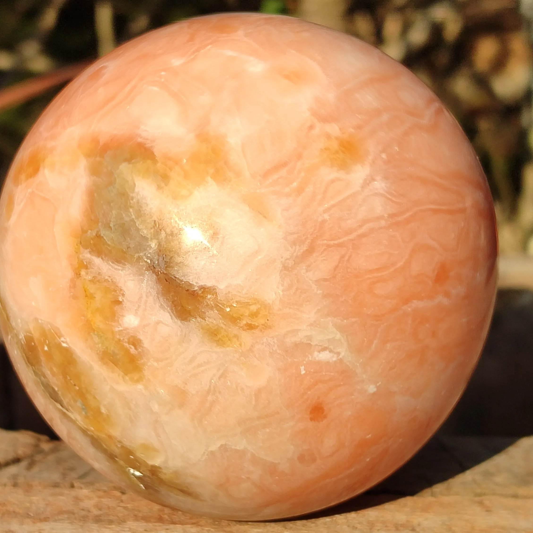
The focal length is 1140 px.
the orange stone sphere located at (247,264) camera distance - 14 cm
